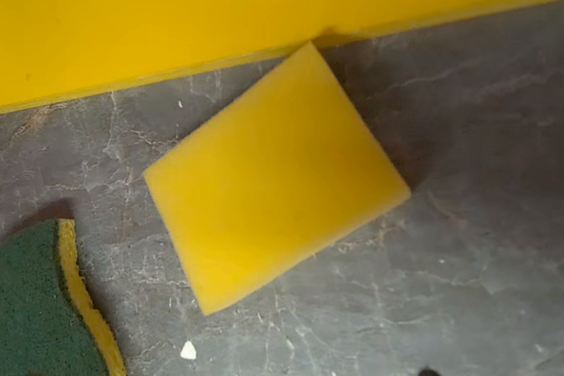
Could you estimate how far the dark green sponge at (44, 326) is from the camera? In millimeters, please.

231

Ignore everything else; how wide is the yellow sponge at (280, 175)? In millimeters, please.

94

